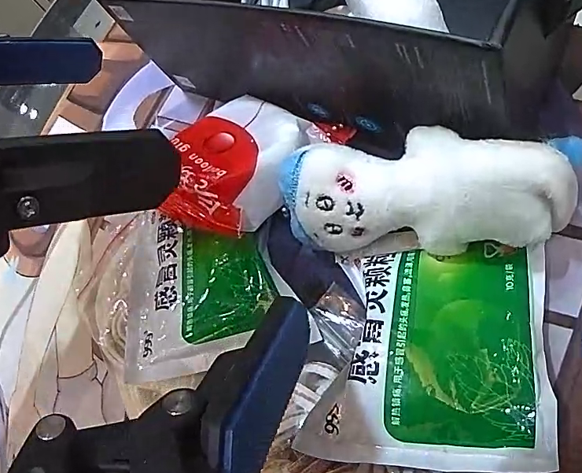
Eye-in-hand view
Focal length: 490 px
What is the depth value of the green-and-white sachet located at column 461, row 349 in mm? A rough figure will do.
119 millimeters
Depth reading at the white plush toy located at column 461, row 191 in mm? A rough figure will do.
117 millimeters
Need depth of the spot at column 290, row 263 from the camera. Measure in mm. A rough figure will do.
163 millimeters
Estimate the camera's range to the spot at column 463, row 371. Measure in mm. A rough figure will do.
116 millimeters
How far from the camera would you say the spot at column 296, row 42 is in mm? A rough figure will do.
131 millimeters
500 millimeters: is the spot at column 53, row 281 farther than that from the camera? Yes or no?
no
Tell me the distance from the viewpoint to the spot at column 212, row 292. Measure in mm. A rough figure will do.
159 millimeters
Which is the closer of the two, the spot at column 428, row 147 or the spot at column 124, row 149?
the spot at column 124, row 149
